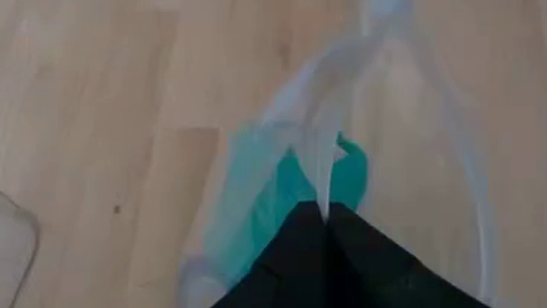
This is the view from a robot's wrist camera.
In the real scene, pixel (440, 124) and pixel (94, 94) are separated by 0.237 m, point to point.
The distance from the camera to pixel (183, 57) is 0.346 m.
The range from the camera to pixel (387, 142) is 0.302 m.
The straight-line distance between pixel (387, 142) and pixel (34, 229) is 0.228 m.
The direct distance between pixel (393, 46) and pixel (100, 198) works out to 0.220 m.
